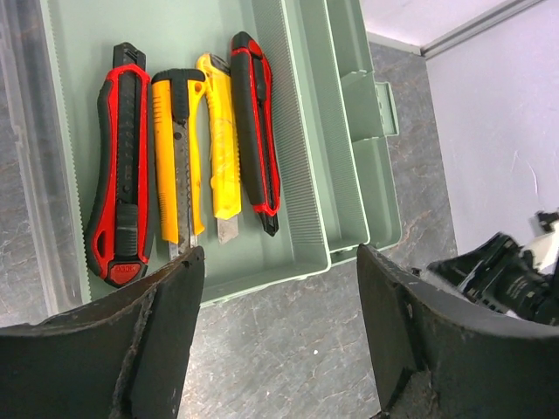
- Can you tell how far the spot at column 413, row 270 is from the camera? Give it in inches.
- 27.3 in.
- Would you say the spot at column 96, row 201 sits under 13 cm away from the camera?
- No.
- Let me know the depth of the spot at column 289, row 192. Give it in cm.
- 29.3 cm.
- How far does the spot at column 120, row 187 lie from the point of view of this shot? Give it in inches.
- 8.5 in.
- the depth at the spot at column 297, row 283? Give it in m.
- 0.533 m.
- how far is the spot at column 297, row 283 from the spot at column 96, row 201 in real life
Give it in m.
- 0.372 m.
